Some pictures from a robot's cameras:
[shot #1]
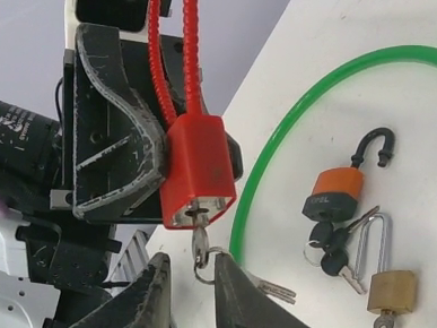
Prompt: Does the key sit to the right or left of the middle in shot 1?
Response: Right

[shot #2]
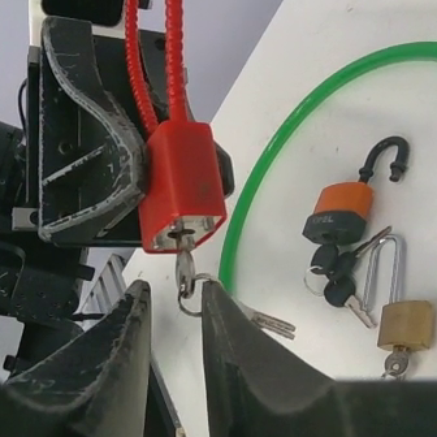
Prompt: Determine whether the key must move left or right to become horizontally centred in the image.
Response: Left

